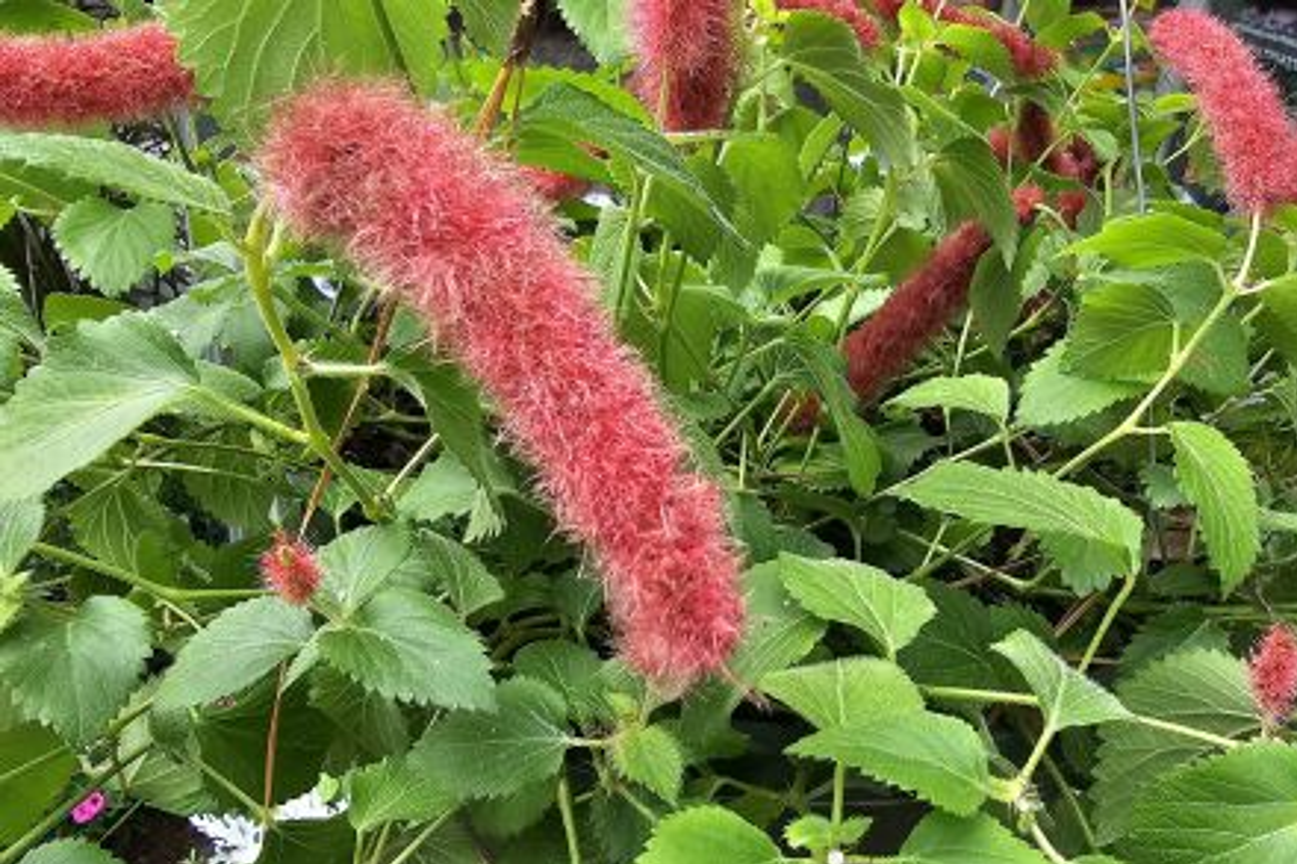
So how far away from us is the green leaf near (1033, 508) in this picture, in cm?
31.9 cm

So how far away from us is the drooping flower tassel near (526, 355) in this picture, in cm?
24.5 cm

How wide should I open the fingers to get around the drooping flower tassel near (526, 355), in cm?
1.7 cm

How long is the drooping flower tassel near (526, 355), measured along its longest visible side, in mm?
82 mm

